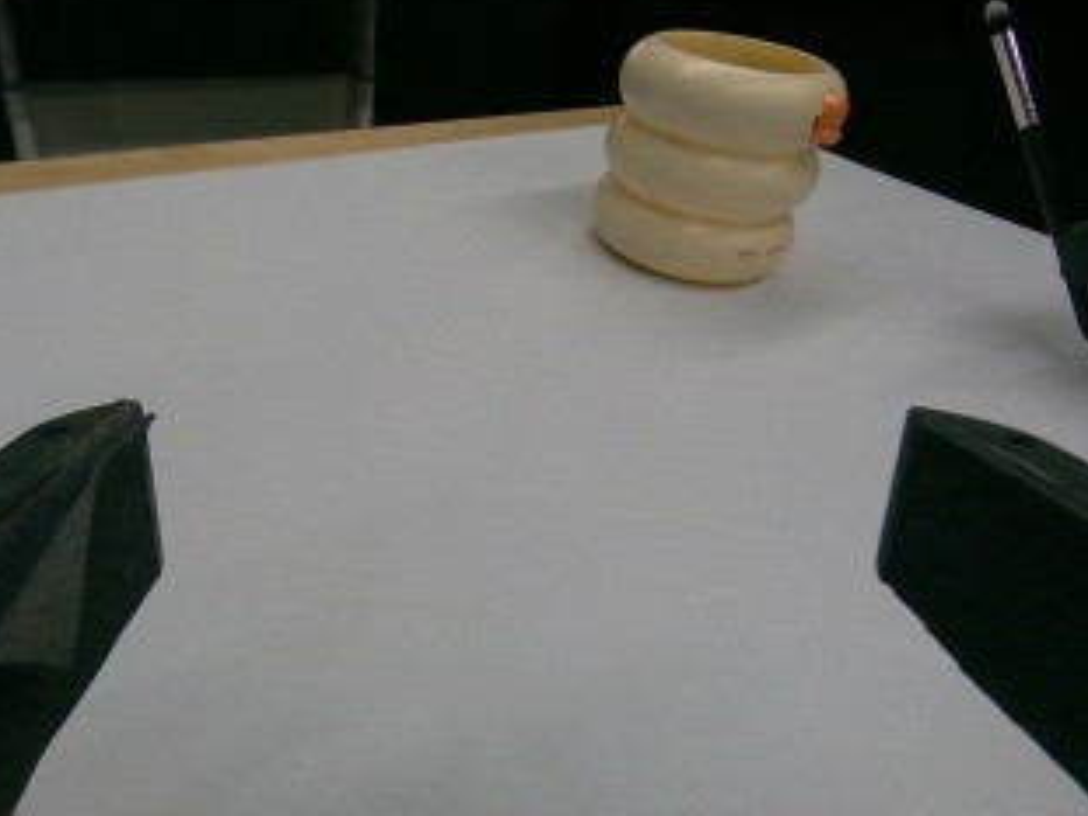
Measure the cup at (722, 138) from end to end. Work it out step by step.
Actual size ≈ 12.8 cm
Opposite edges: (692, 278), (746, 35)
Apparent size = √((746 − 692)² + (278 − 35)²) = 249 px
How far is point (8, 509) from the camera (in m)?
0.065
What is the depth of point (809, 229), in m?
0.458
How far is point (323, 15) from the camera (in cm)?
166.5
